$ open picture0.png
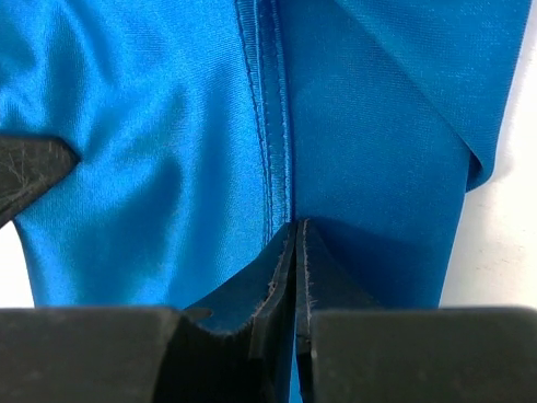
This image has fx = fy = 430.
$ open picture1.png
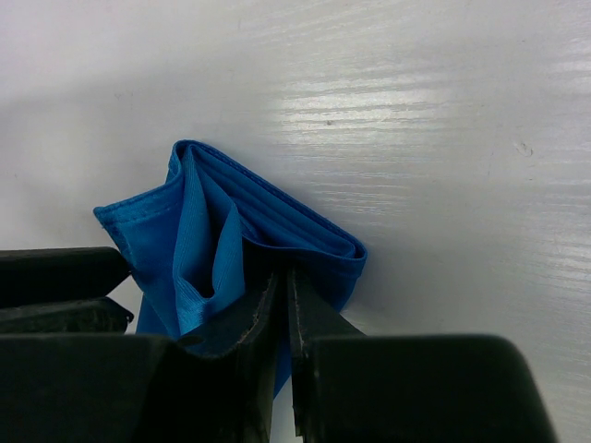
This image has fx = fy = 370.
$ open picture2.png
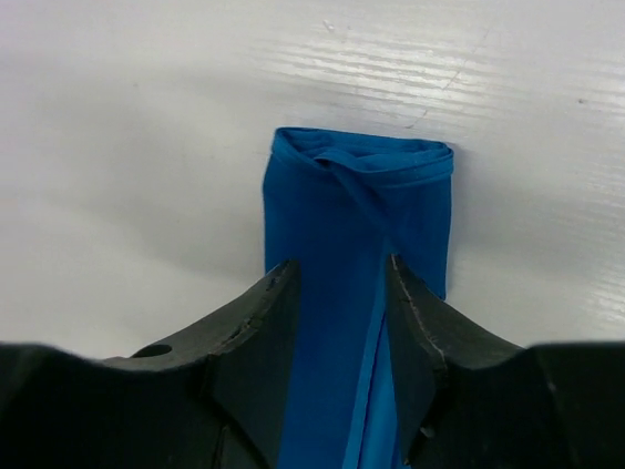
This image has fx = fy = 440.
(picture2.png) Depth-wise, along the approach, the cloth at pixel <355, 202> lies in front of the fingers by four centimetres.
